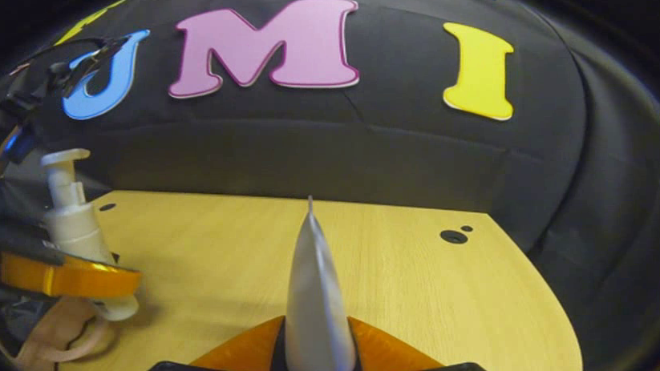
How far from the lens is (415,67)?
45.8cm

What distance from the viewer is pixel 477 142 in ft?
1.67

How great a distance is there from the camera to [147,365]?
0.467ft

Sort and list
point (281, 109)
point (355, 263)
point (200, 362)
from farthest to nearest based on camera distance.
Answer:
point (281, 109) > point (355, 263) > point (200, 362)

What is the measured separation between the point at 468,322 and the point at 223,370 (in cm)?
31.0

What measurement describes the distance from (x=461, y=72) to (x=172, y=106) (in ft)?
2.11

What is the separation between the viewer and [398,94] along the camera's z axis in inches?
19.01

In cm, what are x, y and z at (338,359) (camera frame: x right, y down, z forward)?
(0.5, 7.6, 7.7)

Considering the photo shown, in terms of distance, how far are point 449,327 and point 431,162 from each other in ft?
1.30

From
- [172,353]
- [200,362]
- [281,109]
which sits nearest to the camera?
[200,362]

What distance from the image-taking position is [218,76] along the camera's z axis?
1.521 ft

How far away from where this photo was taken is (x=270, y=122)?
51.4cm

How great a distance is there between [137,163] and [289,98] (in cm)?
46.2

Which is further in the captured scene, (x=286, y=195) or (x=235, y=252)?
(x=286, y=195)

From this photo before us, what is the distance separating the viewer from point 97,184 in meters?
0.56

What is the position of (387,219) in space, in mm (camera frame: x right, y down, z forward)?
(123, 78, 524)

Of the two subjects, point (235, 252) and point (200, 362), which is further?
point (235, 252)

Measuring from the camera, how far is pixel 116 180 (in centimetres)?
56.3

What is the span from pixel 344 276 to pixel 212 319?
19.3 cm

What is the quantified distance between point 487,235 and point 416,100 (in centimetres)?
35.8

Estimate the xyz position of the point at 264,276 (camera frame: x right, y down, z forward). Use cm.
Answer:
(-9.2, 14.2, 32.4)

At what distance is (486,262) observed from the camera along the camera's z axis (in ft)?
1.24

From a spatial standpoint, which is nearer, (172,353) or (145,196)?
(172,353)
